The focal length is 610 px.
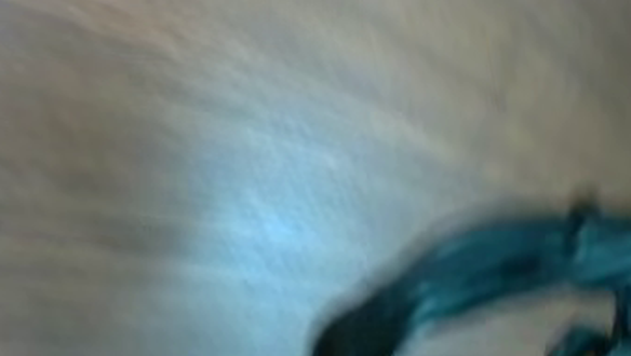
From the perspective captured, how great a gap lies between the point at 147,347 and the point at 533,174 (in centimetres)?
30.2

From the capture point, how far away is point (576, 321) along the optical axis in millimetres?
527

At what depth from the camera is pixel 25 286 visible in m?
0.222

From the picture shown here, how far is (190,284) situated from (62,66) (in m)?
0.102

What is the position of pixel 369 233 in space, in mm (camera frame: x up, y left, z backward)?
(-31, -30, -332)

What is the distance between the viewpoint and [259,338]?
0.294m

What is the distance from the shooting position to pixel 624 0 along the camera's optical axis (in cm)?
48.6

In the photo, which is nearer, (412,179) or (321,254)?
(321,254)

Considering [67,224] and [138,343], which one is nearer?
[67,224]

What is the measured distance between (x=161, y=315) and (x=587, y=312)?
43.1 cm

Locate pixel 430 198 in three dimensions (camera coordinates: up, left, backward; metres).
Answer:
(-0.013, -0.071, -0.363)

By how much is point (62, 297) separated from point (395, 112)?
0.618 feet

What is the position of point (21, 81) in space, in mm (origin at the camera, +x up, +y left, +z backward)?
(32, 98, -212)

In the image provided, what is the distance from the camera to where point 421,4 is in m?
0.331

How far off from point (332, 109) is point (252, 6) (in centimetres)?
6.4

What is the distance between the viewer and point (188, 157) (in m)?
0.256

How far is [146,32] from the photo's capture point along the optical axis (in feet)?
0.778

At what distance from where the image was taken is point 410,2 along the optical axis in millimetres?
325

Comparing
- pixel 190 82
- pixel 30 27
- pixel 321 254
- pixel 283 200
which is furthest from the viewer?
pixel 321 254

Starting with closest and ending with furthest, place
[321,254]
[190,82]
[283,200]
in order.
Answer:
[190,82]
[283,200]
[321,254]

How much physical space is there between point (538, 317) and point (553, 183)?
0.113m

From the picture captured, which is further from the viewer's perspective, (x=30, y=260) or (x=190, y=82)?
(x=190, y=82)

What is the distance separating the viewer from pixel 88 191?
23.2 centimetres
